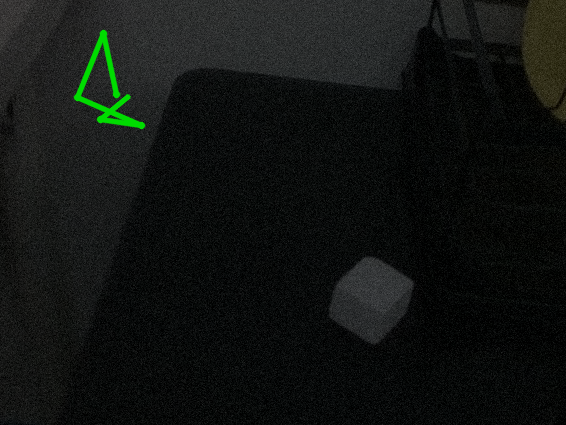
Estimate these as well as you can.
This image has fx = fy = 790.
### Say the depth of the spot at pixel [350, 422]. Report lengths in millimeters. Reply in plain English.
It's 408 millimeters away.

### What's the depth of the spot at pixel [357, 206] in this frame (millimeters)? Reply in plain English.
Estimated at 553 millimeters.

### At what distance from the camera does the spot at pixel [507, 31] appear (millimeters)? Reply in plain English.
The depth is 707 millimeters.

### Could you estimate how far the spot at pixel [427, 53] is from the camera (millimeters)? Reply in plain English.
The depth is 671 millimeters.

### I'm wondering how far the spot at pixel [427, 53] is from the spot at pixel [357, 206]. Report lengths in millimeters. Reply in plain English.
About 191 millimeters.

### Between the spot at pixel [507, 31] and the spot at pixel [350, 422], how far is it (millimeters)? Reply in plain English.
Looks like 437 millimeters.

